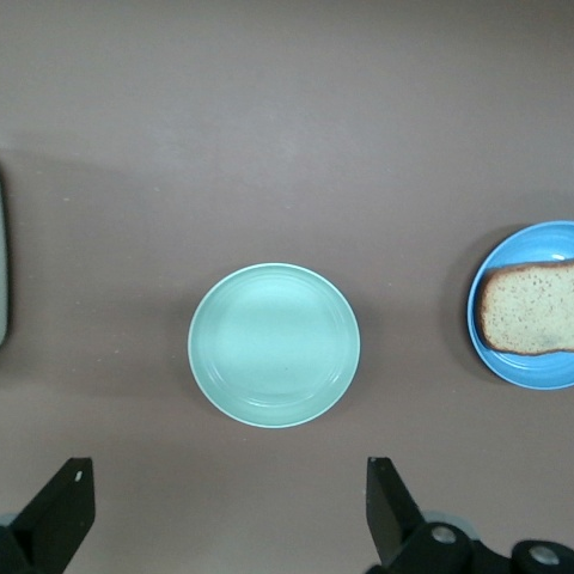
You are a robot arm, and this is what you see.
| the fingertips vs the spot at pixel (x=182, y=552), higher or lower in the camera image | higher |
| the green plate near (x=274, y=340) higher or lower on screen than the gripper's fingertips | higher |
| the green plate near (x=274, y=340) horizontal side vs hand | right |
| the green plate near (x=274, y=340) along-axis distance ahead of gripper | 39.0 centimeters |
